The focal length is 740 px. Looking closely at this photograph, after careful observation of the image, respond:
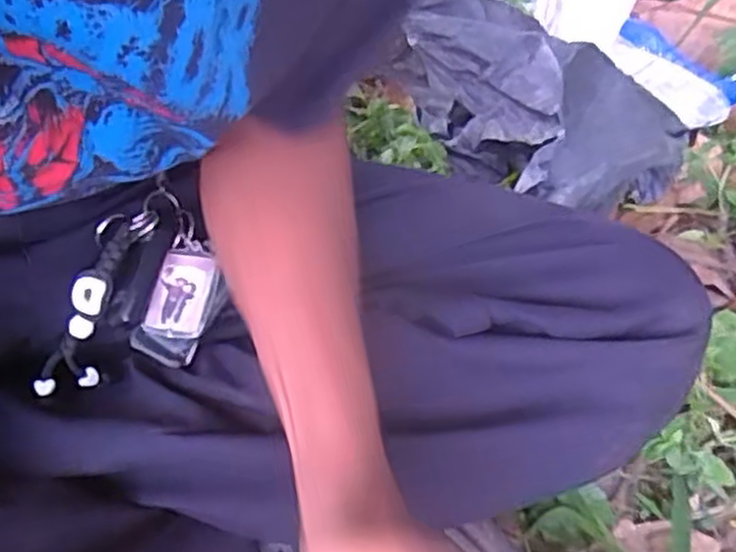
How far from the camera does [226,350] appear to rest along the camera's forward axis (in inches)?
16.73

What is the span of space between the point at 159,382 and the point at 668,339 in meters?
0.271

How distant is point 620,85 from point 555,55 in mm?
63

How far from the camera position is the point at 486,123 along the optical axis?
60.5 centimetres

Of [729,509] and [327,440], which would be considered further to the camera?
[729,509]

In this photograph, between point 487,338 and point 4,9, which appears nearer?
point 4,9

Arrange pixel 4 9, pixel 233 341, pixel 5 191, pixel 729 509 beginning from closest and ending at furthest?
pixel 4 9
pixel 5 191
pixel 233 341
pixel 729 509

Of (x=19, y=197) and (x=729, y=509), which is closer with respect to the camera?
(x=19, y=197)

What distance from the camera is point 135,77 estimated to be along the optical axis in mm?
277

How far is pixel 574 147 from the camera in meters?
0.571

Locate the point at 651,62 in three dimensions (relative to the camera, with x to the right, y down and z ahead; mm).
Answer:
(297, -227, 815)

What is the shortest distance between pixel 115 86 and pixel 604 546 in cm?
42.0

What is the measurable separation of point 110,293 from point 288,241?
12.6 cm

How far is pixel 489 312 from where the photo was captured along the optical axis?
385mm

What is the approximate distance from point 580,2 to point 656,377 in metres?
0.574

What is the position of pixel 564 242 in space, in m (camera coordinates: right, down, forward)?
(0.108, -0.019, 0.426)

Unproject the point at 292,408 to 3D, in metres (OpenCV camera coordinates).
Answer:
(-0.034, 0.058, 0.329)

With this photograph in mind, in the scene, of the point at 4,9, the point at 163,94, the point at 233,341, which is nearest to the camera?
the point at 4,9

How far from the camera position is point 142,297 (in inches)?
16.37

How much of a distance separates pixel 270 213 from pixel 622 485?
0.340m

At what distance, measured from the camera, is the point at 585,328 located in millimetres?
392

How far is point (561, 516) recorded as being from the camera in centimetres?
52.4

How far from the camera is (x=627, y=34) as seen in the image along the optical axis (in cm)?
83.7
